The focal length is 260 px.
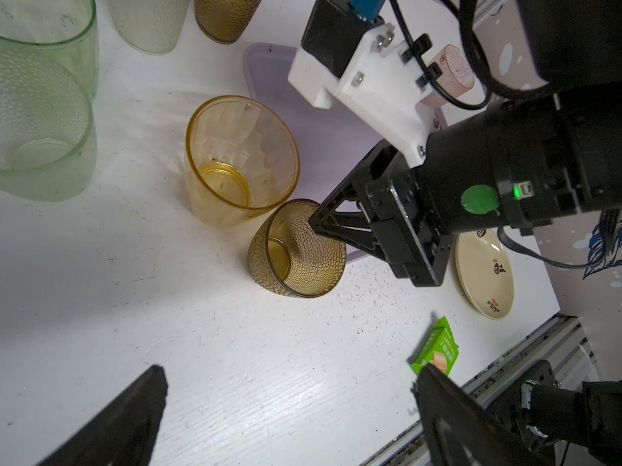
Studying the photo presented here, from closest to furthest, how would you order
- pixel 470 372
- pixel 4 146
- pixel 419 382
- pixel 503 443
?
pixel 503 443 < pixel 419 382 < pixel 4 146 < pixel 470 372

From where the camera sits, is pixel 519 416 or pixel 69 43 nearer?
pixel 69 43

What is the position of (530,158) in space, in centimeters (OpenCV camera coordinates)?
(9.1, -2.9, 11.7)

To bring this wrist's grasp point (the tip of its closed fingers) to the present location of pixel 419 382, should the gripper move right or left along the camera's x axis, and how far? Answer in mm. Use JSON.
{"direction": "right", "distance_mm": 46}

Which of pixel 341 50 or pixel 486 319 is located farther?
pixel 486 319

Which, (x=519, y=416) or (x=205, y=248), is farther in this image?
(x=519, y=416)

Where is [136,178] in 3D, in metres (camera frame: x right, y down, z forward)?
(-0.155, -0.045, 0.220)

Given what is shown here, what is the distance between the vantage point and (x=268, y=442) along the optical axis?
9.21 inches

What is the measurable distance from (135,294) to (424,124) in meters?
0.23

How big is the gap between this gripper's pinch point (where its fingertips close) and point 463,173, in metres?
0.12

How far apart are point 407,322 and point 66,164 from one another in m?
0.37

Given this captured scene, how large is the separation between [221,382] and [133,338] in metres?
0.08

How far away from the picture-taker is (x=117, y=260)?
0.20 m

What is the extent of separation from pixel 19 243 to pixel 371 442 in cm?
35.6

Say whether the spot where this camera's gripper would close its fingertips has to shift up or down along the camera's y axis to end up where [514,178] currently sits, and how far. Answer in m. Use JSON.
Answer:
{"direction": "up", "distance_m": 0.071}

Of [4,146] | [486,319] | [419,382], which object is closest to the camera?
[419,382]

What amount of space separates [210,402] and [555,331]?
0.69 meters

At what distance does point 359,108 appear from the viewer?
13.8cm

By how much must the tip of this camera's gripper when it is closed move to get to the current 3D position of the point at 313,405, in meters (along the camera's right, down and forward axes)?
(0.010, 0.110, 0.169)

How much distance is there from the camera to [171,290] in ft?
0.71

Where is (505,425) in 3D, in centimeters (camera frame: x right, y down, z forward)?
(27.2, 25.4, 39.9)

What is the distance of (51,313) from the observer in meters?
0.17

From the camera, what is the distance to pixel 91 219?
0.20 meters

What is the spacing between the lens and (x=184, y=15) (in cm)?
23.8

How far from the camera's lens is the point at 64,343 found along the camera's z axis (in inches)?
6.85

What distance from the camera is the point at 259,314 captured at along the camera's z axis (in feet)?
0.83

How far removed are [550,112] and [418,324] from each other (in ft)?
0.99
